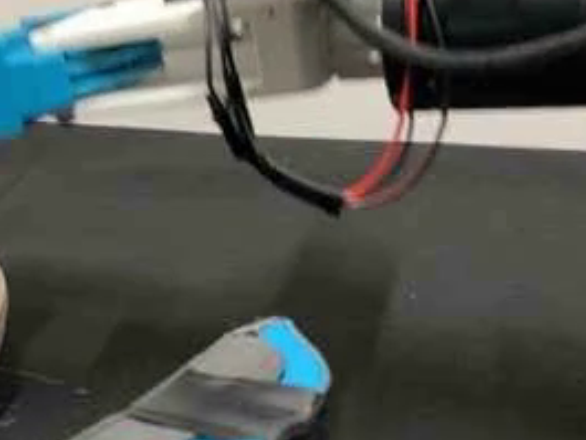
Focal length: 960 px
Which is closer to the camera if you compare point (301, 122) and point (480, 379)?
point (480, 379)

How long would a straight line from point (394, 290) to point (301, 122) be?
24.0 cm

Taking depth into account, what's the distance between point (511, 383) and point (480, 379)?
1.3 cm

